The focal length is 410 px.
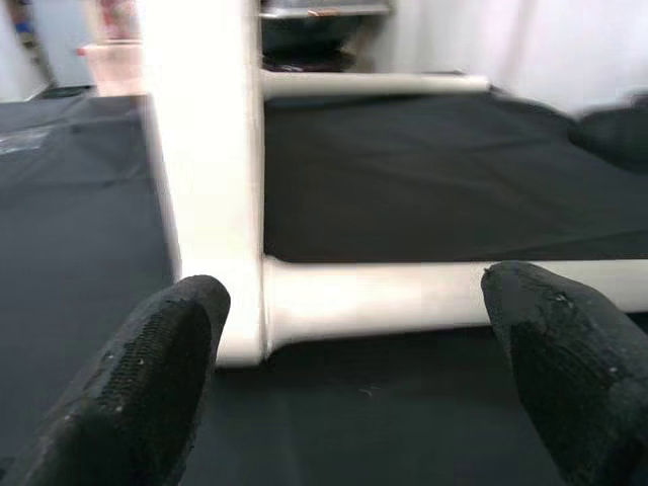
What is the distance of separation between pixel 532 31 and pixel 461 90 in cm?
15.2

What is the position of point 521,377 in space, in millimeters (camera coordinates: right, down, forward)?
(39, 28, 83)

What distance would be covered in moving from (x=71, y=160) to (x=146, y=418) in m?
0.589

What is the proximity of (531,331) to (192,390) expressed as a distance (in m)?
0.065

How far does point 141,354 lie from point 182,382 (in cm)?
1.1

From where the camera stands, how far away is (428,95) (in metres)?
0.817

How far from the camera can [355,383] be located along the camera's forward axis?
0.885 feet

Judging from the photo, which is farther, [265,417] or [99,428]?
[265,417]

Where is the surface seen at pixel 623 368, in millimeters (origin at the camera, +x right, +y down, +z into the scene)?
(43, 19, 60)

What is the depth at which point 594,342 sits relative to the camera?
0.064 m

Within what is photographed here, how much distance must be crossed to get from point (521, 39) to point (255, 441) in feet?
2.735

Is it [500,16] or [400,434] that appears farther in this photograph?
[500,16]

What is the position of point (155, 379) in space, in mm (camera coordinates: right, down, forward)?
(-27, 22, 66)

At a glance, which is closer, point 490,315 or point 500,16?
point 490,315

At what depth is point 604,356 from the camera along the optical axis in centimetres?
6.2

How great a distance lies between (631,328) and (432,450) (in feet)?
0.653

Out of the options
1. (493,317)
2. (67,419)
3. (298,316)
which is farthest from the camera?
(298,316)

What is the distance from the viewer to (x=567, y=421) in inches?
2.71

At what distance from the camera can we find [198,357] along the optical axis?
81mm

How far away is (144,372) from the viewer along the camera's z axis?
0.211ft

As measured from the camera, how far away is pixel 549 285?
77mm

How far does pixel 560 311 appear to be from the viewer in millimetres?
71

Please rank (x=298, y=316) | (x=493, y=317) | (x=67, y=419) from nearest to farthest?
(x=67, y=419) < (x=493, y=317) < (x=298, y=316)
